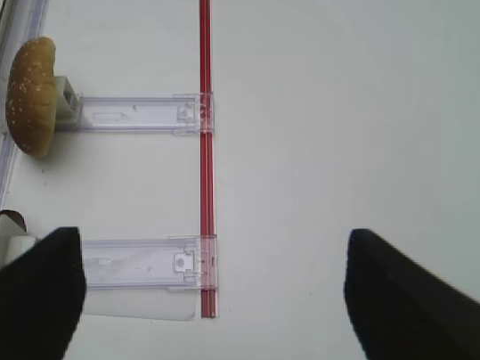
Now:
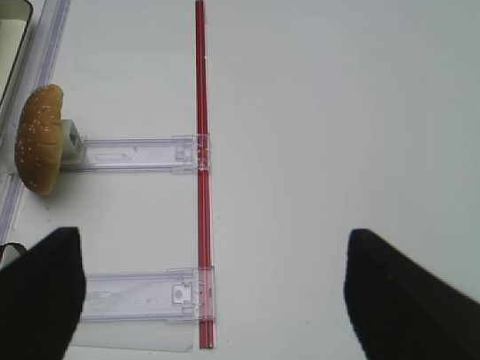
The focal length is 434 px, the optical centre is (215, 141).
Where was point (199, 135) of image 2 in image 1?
[203, 93]
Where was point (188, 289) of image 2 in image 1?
[190, 257]
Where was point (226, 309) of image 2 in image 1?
[229, 278]
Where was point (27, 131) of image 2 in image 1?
[17, 90]
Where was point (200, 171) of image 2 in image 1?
[203, 133]
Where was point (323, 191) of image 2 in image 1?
[333, 156]
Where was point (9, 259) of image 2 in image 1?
[3, 230]
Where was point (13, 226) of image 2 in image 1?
[8, 189]
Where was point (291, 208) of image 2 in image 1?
[298, 175]
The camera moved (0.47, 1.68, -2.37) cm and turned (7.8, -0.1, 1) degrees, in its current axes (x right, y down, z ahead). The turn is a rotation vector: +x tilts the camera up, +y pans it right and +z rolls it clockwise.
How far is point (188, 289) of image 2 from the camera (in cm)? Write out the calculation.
Match in image 1: (190, 257)
Lens distortion: small
With the camera's turn undone = (190, 257) rotated by (-7.8, 0.1, -1) degrees = (192, 324)
Disparity in y = 324 − 289 = 35 px
Pixels from centre = 324 − 141 = 183 px
Depth = (focal length × move down − pixels from centre × move ahead) ÷ disparity = (434 × 1.68 − 183 × (-2.37)) ÷ 35 = (729.12 − (-433.71)) ÷ 35 = 1162.83 ÷ 35 = 33.2 cm
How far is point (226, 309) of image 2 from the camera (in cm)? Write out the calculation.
Match in image 1: (229, 278)
Lens distortion: small
With the camera's turn undone = (229, 278) rotated by (-7.8, 0.1, -1) degrees = (234, 346)
Disparity in y = 346 − 309 = 37 px
Pixels from centre = 346 − 141 = 205 px
Depth = (focal length × move down − pixels from centre × move ahead) ÷ disparity = (434 × 1.68 − 205 × (-2.37)) ÷ 37 = (729.12 − (-485.85)) ÷ 37 = 1214.97 ÷ 37 = 32.8 cm
